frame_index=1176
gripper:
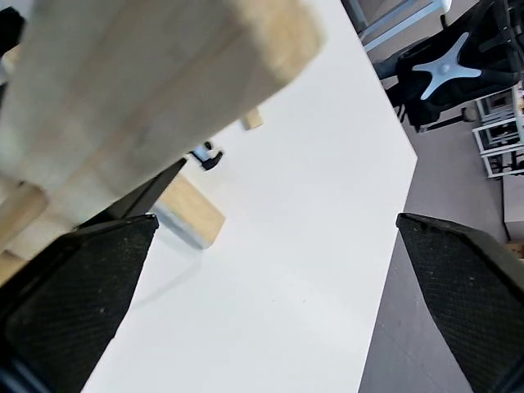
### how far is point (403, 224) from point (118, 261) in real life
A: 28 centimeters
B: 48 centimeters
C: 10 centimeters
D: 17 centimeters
C

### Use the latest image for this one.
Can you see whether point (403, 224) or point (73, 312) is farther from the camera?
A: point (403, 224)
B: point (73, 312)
A

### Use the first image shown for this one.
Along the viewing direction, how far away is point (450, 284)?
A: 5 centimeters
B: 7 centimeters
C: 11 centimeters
B

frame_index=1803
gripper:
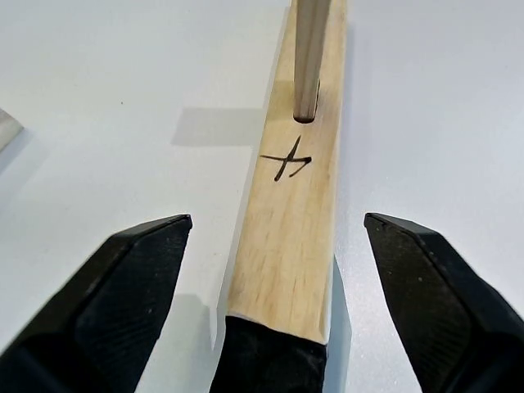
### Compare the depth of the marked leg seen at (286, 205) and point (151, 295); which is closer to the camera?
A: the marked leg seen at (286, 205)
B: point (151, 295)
B

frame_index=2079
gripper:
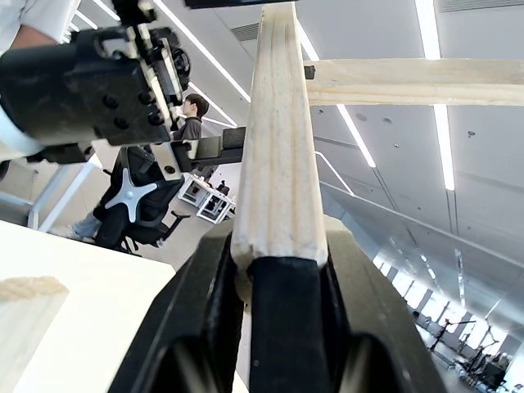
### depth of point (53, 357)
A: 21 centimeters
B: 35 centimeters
B

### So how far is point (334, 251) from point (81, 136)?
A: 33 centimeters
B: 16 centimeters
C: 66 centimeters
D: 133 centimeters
B

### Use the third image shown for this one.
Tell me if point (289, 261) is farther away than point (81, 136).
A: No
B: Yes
A

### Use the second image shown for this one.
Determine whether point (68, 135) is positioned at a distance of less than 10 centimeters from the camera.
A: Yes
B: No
B

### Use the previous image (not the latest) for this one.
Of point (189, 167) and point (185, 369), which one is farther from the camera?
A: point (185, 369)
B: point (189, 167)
B

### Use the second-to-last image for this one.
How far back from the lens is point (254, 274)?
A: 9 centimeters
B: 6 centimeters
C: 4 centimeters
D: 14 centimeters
A

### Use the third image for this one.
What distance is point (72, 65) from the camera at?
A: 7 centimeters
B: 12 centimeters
B

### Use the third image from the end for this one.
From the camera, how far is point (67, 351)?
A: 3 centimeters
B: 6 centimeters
B

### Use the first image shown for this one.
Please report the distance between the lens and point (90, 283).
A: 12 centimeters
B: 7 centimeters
B

